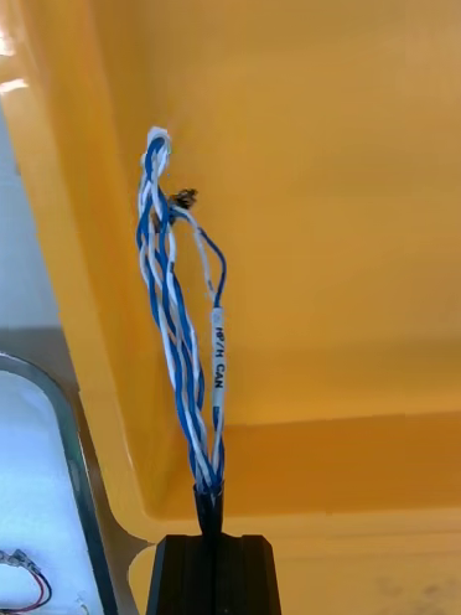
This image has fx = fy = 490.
Input: How far away from the viewer does the tray at (79, 499) sit in mm?
Output: 289 millimeters
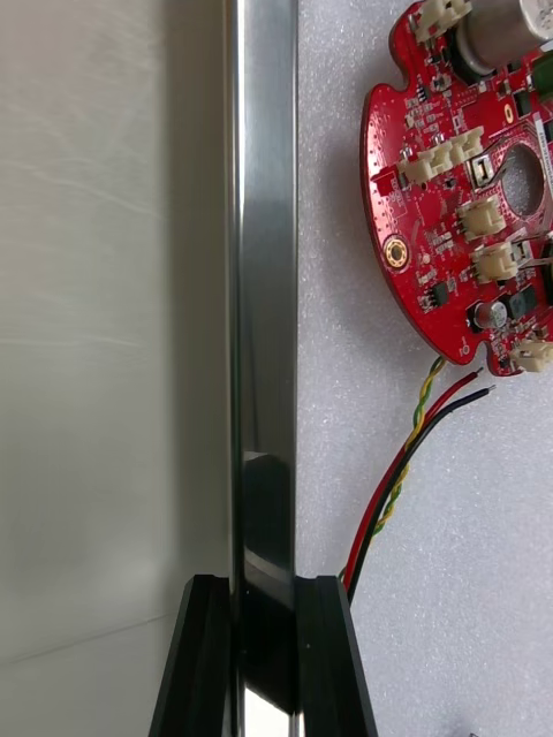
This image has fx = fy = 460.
Input: How far away from the viewer does the spot at (165, 93) sit in mm?
Output: 111 millimeters
